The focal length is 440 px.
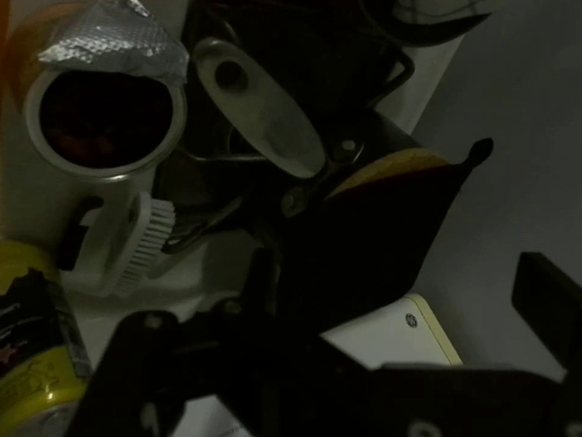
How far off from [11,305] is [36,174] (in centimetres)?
8.7

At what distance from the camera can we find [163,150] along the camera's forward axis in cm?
29.6

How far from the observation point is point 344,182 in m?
0.31

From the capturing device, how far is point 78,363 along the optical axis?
0.893 ft

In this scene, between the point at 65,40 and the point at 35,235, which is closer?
the point at 65,40

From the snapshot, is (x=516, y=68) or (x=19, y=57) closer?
(x=19, y=57)

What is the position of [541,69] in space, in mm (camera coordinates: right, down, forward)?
(235, -140, 409)

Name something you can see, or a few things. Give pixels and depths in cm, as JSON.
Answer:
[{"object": "grey wall", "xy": [574, 139], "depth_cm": 39.5}, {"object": "pot", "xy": [384, 137], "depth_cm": 34.8}, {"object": "coaster", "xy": [368, 237], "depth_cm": 35.8}, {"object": "opened tin", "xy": [108, 115], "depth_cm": 27.0}, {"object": "brush", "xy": [132, 243], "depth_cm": 34.0}]

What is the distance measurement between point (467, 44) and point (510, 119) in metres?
0.09

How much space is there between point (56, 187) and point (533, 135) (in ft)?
1.37

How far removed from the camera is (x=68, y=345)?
276 millimetres

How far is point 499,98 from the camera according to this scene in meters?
0.44

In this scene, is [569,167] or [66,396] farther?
[569,167]

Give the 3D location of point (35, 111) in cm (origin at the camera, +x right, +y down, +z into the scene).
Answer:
(-13.1, -5.5, 23.6)

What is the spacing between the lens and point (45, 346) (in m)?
0.27

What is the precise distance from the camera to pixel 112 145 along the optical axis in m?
0.28

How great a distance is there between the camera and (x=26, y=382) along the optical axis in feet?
0.83

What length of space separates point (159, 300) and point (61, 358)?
16.9cm
